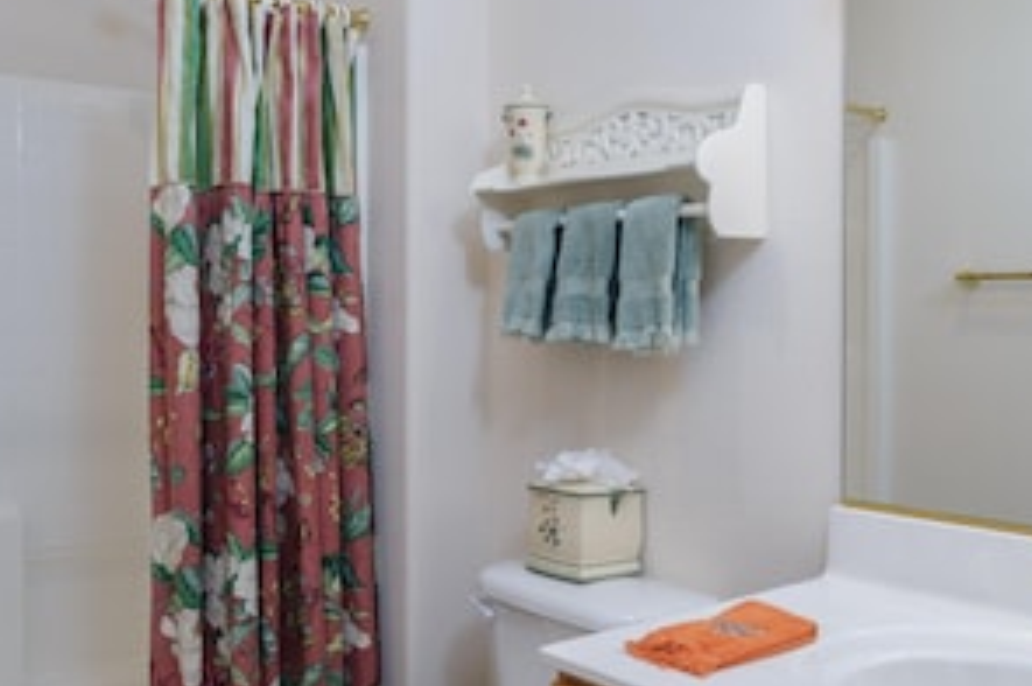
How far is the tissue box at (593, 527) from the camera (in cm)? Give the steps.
Edges: (525, 533), (647, 533)
True size ≈ 20.9 cm
Apparent size = 647 - 525 = 122 px
Focal length ≈ 1060 px
Depth = focal length * true size / apparent size = 1060 * 20.9 / 122 = 181.6 cm
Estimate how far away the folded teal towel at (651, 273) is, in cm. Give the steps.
Edges: (650, 196), (644, 352)
True size ≈ 24.5 cm
Apparent size = sqrt((650 - 644)^2 + (352 - 196)^2) = 156 px
Depth = focal length * true size / apparent size = 1060 * 24.5 / 156 = 166.5 cm
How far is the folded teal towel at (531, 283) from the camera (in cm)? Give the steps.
Edges: (539, 210), (521, 338)
True size ≈ 22.9 cm
Apparent size = sqrt((539 - 521)^2 + (338 - 210)^2) = 129 px
Depth = focal length * true size / apparent size = 1060 * 22.9 / 129 = 188.2 cm
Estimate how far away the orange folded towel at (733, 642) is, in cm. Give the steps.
Edges: (644, 662), (805, 616)
True size ≈ 19.0 cm
Apparent size = sqrt((805 - 644)^2 + (662 - 616)^2) = 167 px
Depth = focal length * true size / apparent size = 1060 * 19.0 / 167 = 120.6 cm
